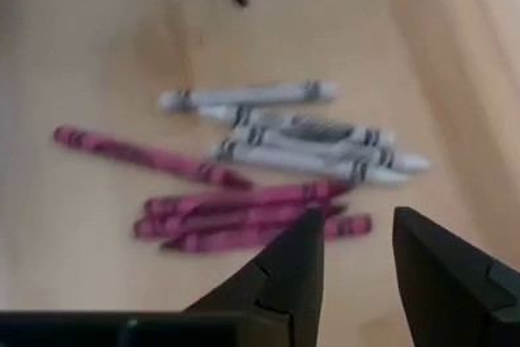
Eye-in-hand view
To separate the maroon crayon at (320, 190) from the magenta crayon at (92, 142) by inserting the gripper between them, on which side of the maroon crayon at (320, 190) does it enter in the image, left or right?
left
Suppose a sheet of paper hides the photo's left half. Would most of the magenta crayon at (92, 142) be hidden?
yes
